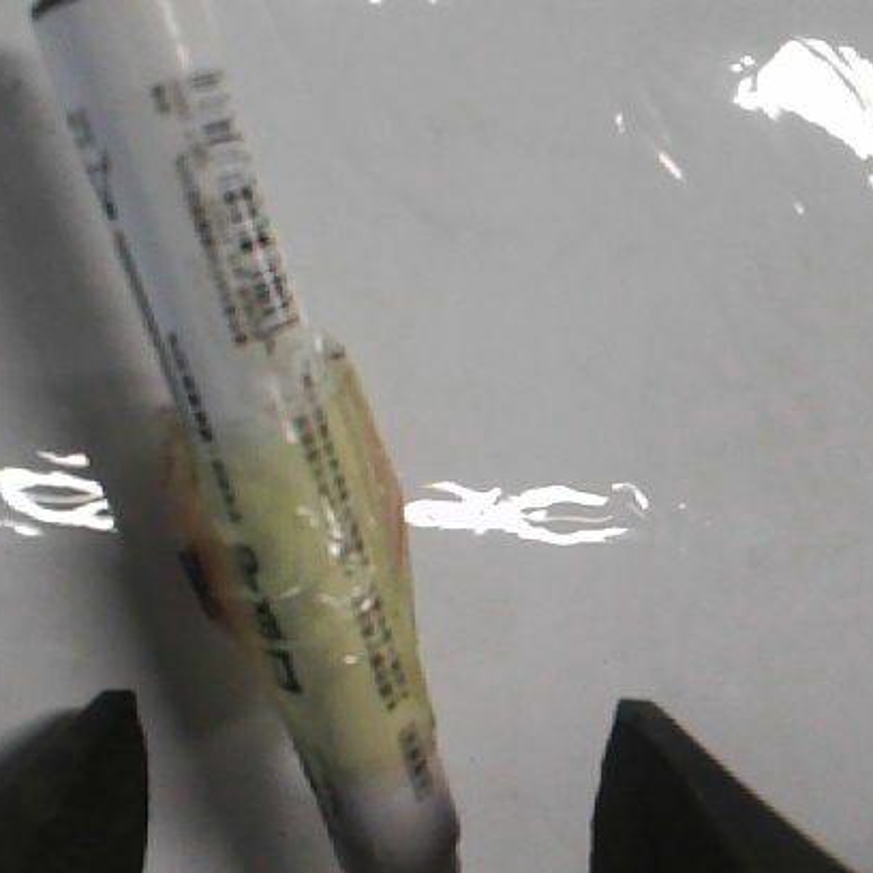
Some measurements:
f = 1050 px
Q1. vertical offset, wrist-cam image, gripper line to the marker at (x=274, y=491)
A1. That's 3.3 centimetres up, gripper frame.

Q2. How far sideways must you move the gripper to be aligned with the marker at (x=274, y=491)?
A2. I'd say 1.0 centimetres left.

